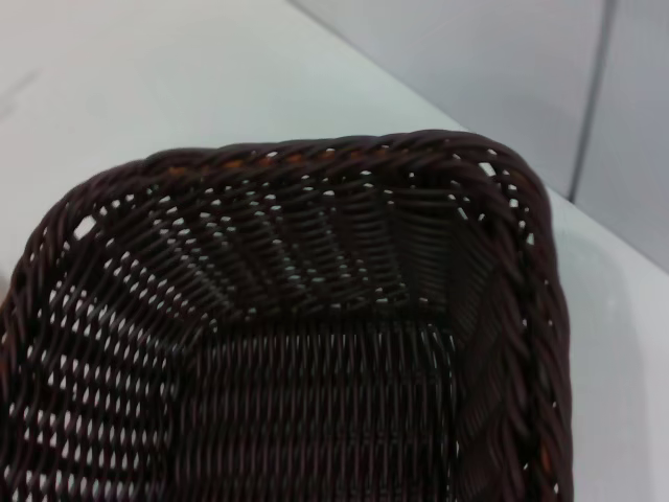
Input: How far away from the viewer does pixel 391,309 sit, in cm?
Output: 36.3
